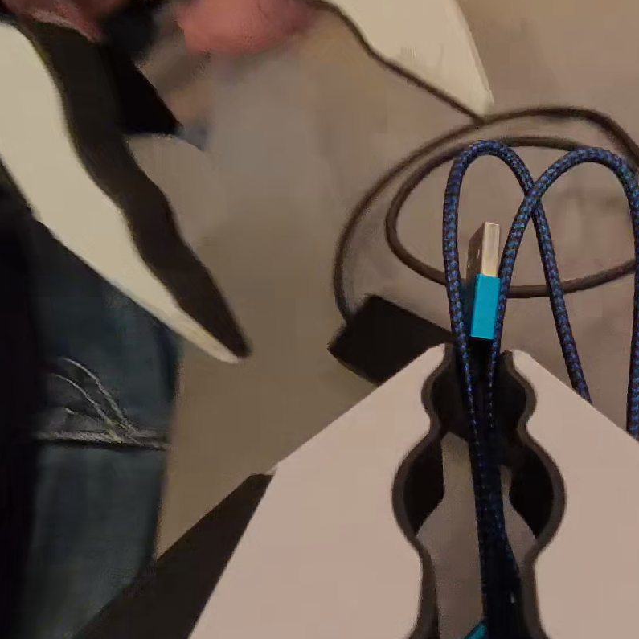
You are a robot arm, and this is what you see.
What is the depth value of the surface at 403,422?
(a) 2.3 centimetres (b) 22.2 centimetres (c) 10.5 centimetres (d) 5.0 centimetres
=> c
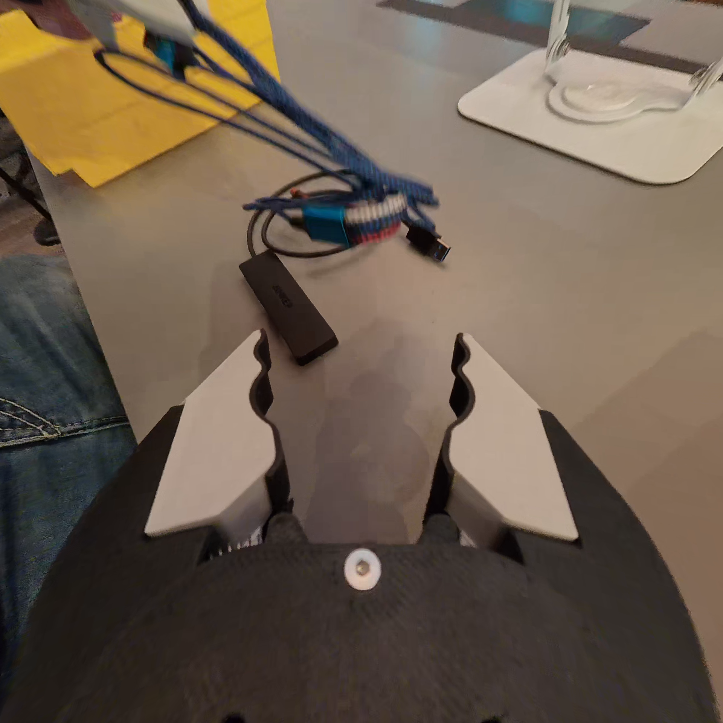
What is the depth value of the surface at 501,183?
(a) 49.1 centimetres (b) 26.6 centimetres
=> b
